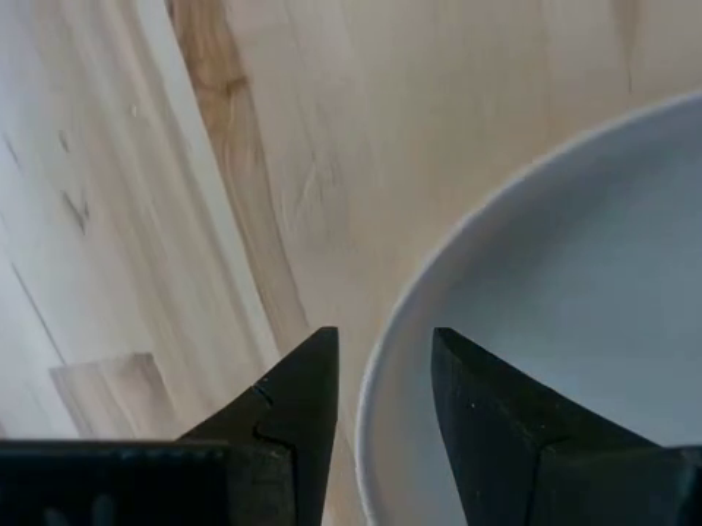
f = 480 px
**Question:** In terms of distance from the camera, does point (x=25, y=227) exceed point (x=449, y=446)?
**Answer:** Yep

**Question:** Which is at a greater distance from the camera, point (x=677, y=208) or point (x=224, y=399)?
**Answer:** Point (x=224, y=399)

**Question:** How far away from the viewer does point (x=32, y=329) sit? Answer in millimeters.
**Answer:** 164 mm

**Question:** Is point (x=73, y=282) less than 90 mm out from the lens?
**Answer:** Nope

**Question:** Is point (x=323, y=440) less than 30 mm out from the lens?
**Answer:** Nope

